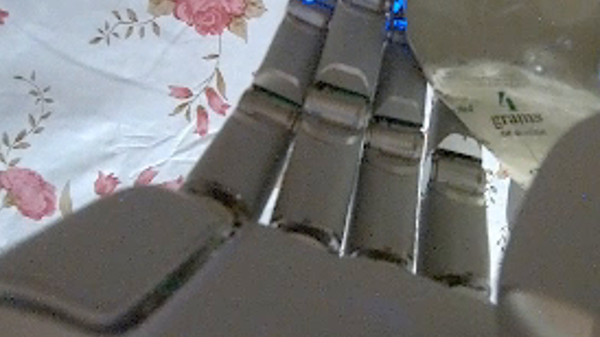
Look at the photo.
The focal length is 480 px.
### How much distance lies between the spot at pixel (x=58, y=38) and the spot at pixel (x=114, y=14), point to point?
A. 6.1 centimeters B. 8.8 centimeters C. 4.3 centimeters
C.

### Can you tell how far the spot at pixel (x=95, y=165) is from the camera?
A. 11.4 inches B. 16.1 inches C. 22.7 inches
B.

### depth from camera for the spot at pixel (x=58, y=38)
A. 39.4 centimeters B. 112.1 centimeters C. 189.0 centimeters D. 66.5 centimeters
A.

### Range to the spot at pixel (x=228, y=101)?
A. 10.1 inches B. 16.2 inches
B.

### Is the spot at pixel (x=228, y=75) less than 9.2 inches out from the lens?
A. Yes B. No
B.

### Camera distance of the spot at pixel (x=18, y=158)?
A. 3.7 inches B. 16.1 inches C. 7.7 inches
B.

